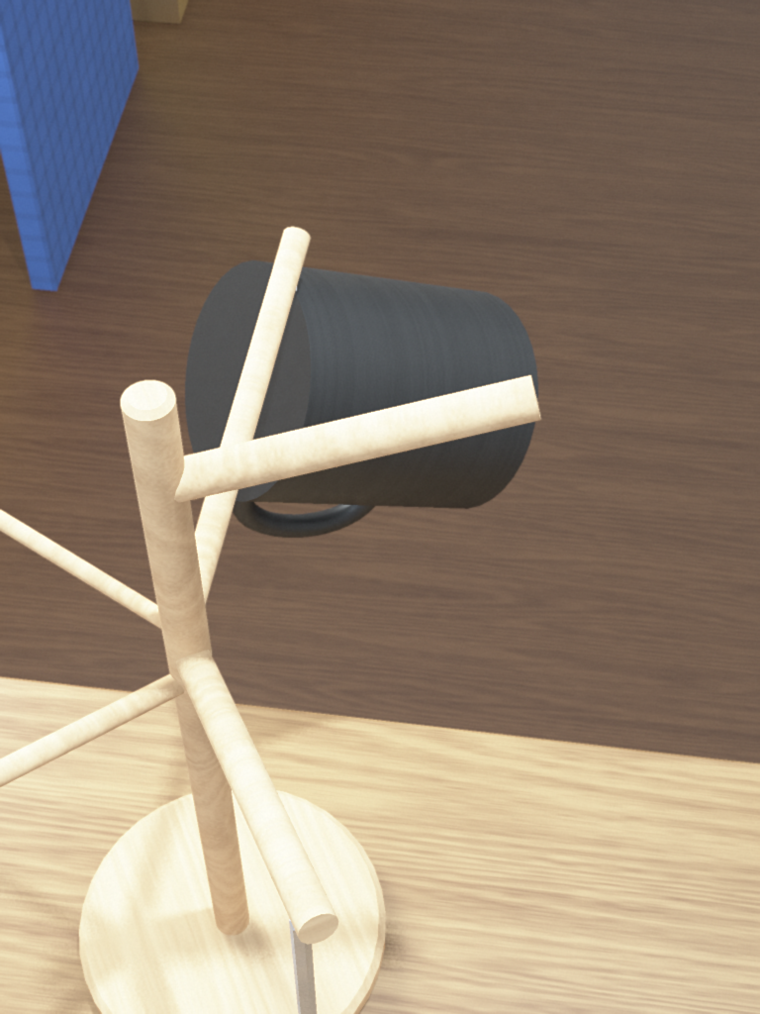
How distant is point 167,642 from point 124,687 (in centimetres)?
117.9

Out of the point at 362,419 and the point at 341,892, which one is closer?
the point at 362,419

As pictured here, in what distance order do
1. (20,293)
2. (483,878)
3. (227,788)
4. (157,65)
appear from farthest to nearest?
(157,65), (20,293), (483,878), (227,788)

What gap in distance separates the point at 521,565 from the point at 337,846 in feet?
3.53

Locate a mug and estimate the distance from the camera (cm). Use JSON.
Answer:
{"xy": [356, 372], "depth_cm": 56.7}

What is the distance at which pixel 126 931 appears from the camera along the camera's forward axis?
0.67 metres

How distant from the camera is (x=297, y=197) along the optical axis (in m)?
2.13

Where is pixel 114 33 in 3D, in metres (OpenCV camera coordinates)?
(-0.359, -0.639, 2.152)

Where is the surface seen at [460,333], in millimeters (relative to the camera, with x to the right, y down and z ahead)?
(30, -66, 602)

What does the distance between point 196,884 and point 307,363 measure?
0.25 meters

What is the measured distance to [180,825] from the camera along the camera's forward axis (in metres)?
0.70

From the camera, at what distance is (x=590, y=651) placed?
5.515ft

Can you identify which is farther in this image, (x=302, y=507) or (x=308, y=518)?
(x=302, y=507)

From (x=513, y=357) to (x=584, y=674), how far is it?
108.7cm

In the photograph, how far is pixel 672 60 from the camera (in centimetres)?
232.0

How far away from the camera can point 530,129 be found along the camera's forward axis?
2222mm

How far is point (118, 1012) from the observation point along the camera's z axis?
2.115 feet

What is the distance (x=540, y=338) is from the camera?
1968mm
